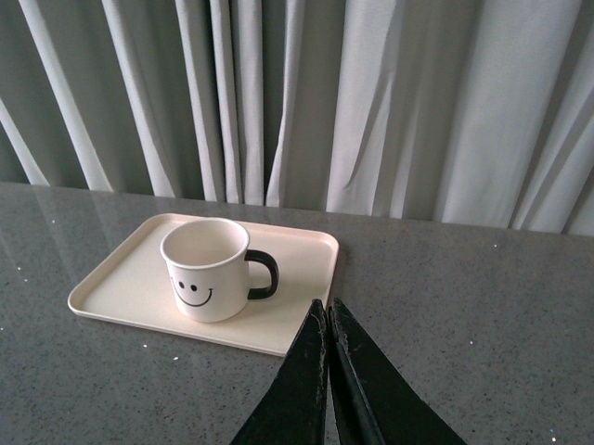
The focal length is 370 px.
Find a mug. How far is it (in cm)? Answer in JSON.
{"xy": [205, 252], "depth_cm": 44.9}
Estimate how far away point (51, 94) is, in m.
0.626
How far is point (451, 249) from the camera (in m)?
0.533
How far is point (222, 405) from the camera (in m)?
0.330
